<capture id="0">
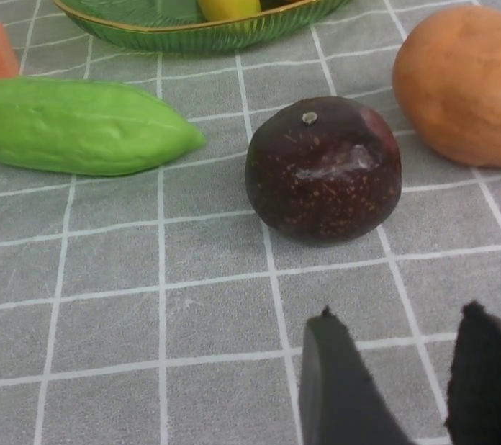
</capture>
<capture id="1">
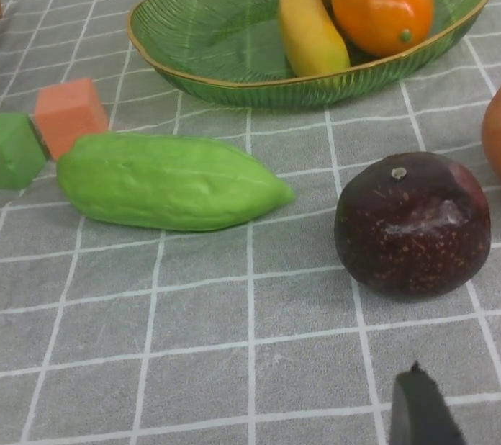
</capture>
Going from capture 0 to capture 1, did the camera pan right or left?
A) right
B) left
B)
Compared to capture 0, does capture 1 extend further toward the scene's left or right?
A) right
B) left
B)
